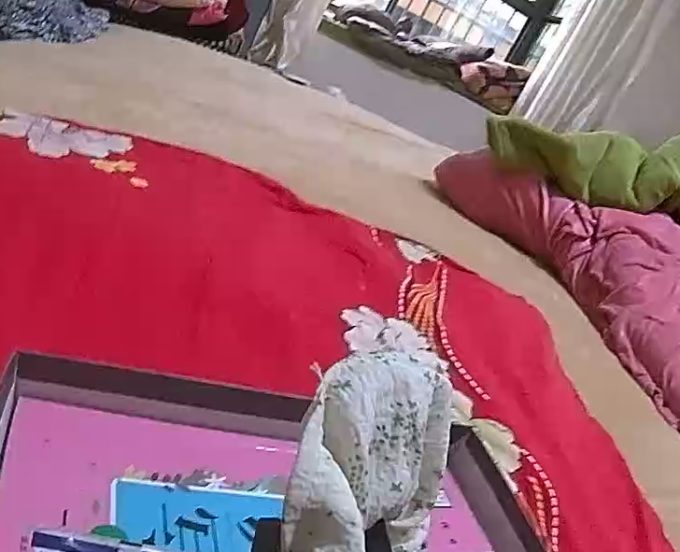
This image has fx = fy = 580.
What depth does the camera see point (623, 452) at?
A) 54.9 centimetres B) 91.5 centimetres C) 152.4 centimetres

A

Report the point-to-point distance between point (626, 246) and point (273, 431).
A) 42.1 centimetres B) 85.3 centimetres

B

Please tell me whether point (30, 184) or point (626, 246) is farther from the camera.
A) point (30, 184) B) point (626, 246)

B

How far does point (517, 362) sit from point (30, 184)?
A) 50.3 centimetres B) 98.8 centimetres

A

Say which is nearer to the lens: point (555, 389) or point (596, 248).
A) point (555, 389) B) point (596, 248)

A

